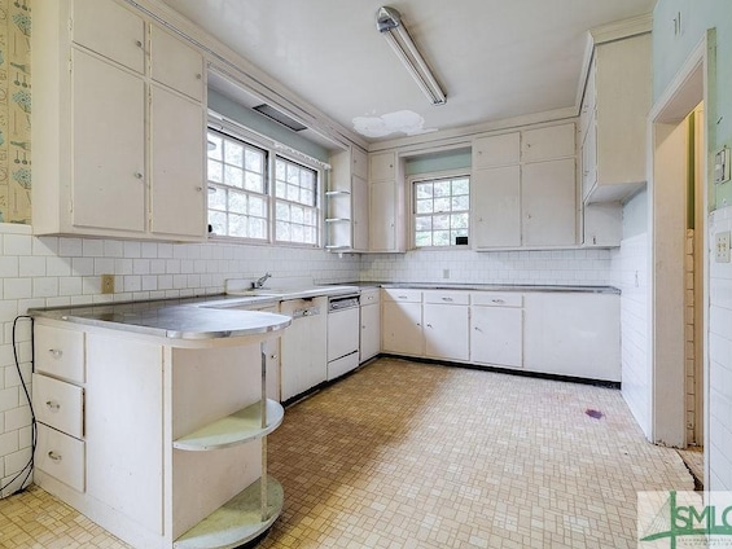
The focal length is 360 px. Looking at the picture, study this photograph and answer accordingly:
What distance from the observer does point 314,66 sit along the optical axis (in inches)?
121

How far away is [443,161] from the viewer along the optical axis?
16.1 ft

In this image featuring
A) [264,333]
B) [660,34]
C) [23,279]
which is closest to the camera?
[264,333]

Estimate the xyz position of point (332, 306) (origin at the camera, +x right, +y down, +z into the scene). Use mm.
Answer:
(-334, 314, 3586)

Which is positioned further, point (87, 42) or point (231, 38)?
point (231, 38)

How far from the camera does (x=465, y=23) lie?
8.35 ft

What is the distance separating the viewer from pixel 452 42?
2750mm

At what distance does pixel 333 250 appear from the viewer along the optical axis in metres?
4.69

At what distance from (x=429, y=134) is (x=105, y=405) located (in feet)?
14.2

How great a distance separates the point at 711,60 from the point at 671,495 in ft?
6.72

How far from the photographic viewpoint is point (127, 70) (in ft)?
6.95

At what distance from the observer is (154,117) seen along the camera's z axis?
7.44 feet

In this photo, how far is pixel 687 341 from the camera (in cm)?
236

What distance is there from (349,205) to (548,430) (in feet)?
10.5

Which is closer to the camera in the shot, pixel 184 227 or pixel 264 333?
pixel 264 333

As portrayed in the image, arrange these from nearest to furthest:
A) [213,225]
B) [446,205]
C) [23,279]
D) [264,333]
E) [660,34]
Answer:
1. [264,333]
2. [23,279]
3. [660,34]
4. [213,225]
5. [446,205]

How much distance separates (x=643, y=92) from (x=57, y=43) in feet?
11.8

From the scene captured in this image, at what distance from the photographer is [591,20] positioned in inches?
98.9

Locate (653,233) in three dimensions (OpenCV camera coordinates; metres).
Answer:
(1.88, -0.27, 2.38)

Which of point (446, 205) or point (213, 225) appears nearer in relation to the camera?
point (213, 225)

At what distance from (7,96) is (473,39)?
294cm

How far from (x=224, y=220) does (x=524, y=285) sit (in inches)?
135

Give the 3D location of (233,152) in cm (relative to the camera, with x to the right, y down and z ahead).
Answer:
(-124, -115, 338)
